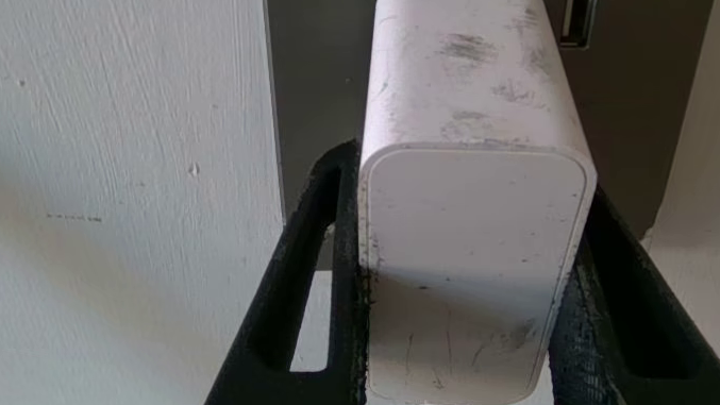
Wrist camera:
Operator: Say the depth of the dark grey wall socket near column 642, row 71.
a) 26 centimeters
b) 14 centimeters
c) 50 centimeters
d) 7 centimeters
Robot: b) 14 centimeters
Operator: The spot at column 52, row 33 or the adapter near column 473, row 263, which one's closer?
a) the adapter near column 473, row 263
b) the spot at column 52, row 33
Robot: a) the adapter near column 473, row 263
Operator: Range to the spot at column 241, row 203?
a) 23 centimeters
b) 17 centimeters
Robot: b) 17 centimeters
